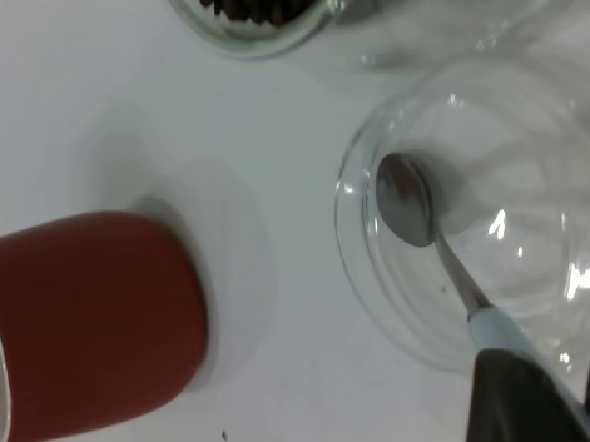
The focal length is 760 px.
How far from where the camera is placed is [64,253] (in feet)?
0.97

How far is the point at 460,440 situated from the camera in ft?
0.75

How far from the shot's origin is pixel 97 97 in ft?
1.21

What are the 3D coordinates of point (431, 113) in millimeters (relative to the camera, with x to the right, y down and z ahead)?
(38, -30, 214)

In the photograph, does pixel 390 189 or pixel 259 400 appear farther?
pixel 259 400

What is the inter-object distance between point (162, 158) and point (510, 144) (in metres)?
0.18

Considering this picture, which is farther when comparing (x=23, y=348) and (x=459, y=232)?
(x=23, y=348)

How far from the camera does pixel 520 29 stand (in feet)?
0.62

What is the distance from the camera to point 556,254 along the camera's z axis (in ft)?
0.63

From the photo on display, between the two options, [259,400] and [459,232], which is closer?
[459,232]

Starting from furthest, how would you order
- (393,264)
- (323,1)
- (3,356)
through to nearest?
(3,356) > (393,264) > (323,1)

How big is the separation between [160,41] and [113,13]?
0.04m

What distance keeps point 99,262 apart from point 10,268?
0.03 meters

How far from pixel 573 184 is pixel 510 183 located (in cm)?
1.7

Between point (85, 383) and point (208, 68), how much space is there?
0.13 meters

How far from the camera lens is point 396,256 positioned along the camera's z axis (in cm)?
23.2

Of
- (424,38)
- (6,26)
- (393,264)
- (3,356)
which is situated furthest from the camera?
(6,26)

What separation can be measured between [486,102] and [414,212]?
0.04m

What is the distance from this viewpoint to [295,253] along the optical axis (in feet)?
0.89

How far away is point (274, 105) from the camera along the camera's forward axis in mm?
266

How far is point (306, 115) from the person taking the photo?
0.26 m

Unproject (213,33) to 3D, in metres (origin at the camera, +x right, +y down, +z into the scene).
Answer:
(-0.018, -0.041, 0.164)

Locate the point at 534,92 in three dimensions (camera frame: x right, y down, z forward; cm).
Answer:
(5.8, -3.2, 18.9)
